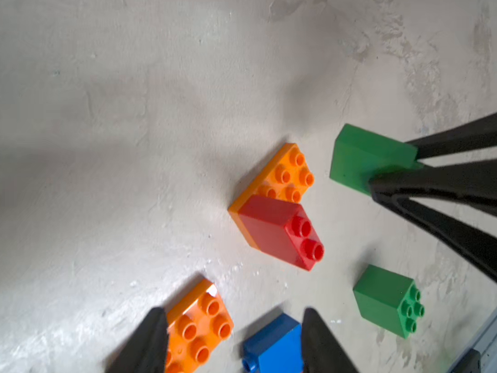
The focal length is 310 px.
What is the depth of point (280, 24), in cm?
20.5
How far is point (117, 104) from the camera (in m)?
0.145
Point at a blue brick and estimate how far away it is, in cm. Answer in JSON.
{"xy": [272, 348], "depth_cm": 18.5}
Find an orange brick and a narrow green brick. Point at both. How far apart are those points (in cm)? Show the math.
Orange brick: pixel (285, 178), depth ≈ 19.5 cm
Narrow green brick: pixel (385, 292), depth ≈ 24.4 cm
Gap across the image ≈ 12.6 cm
Depth gap = 24.4 − 19.5 = 4.9 cm
Total distance = √(gap across the image² + depth gap²) = √(12.6² + 4.9²) = 13.5 cm
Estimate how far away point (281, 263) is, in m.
0.208
